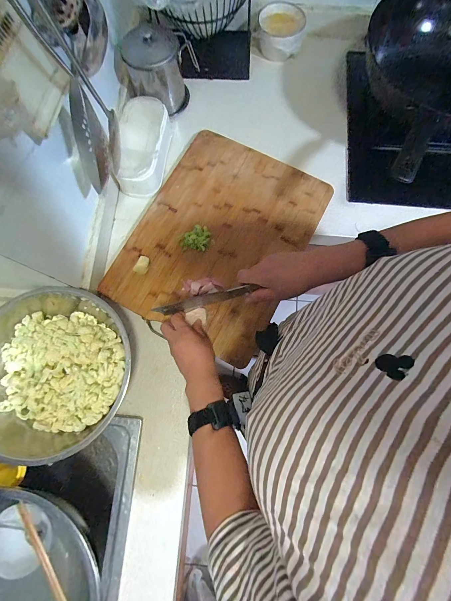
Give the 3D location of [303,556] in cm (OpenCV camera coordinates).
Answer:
(5.0, 16.4, 16.5)

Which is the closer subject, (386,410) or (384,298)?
(386,410)

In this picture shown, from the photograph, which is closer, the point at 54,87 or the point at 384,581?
the point at 384,581

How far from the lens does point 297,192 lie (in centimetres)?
57.9

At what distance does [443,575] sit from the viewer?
11.1 cm

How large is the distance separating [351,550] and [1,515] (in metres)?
0.72

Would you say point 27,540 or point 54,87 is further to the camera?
point 27,540

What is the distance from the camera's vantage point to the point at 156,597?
43.3 cm

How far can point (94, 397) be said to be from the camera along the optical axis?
0.46 meters

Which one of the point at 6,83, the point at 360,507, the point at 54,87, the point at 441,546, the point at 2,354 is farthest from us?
the point at 2,354

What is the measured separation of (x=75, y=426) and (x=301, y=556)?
424 millimetres

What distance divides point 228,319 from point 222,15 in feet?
2.02

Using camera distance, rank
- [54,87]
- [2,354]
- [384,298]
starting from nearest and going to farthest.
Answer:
[384,298]
[54,87]
[2,354]

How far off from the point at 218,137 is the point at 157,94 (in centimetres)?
16.3

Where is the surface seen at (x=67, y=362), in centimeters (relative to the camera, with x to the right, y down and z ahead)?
(-28.8, 11.3, 47.0)

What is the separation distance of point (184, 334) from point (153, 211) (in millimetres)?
297

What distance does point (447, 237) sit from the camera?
30.7 cm

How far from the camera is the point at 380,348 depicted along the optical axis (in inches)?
7.62

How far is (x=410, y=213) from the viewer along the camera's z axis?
1.896 ft

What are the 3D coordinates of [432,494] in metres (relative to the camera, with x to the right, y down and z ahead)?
(0.099, 0.093, 0.124)

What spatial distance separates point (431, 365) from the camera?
0.16m

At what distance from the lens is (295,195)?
1.898ft

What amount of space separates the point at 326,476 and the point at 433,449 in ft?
0.21
